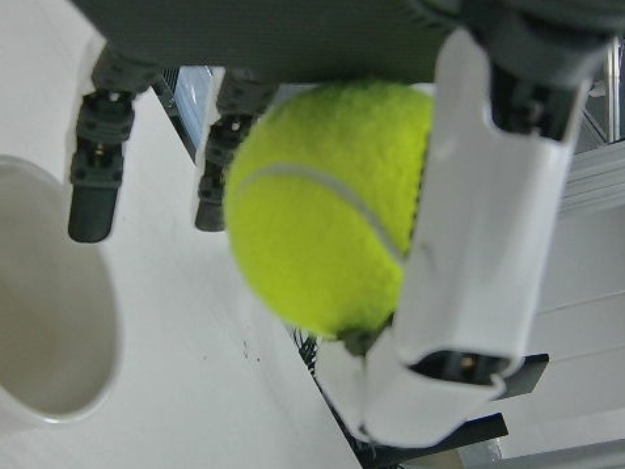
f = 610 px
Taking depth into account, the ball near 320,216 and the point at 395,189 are 1.4 centimetres apart.
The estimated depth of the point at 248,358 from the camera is 64.3 centimetres.
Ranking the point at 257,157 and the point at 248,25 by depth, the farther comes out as the point at 257,157.
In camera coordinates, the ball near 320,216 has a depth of 11.0 centimetres.
